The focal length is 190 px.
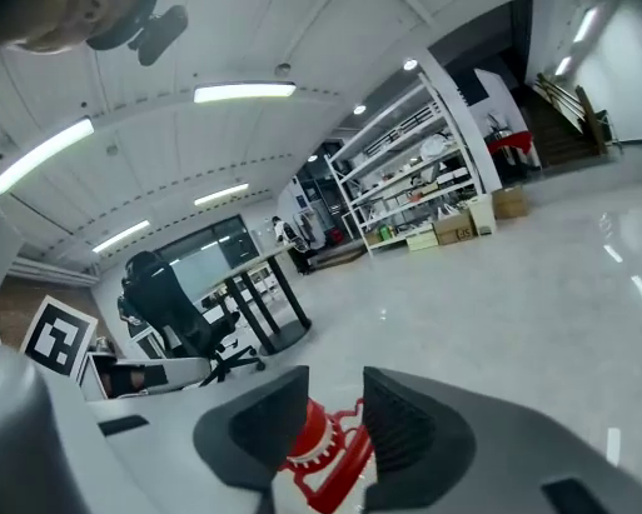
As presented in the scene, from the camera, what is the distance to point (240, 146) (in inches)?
126.56

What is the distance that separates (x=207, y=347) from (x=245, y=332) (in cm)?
163.8

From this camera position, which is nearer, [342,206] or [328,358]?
[328,358]

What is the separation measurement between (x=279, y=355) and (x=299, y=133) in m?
4.166

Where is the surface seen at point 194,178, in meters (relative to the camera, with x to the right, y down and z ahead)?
(-2.518, -1.608, 3.293)

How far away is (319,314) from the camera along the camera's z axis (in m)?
1.869

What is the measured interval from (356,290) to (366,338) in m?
0.965

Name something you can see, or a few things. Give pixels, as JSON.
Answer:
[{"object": "cap", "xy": [308, 437]}]

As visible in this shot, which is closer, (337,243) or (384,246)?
(384,246)

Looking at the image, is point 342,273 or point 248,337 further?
point 342,273

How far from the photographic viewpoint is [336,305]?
1882 mm

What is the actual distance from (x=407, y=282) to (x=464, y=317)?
805 millimetres

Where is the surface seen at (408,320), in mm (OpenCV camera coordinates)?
(534, 384, 1032)

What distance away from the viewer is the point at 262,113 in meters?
2.627

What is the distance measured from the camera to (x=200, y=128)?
2246 millimetres

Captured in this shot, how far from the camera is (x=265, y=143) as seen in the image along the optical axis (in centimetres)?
349.7

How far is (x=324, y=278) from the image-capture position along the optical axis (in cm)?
352.4

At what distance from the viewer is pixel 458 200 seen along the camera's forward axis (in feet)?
7.094
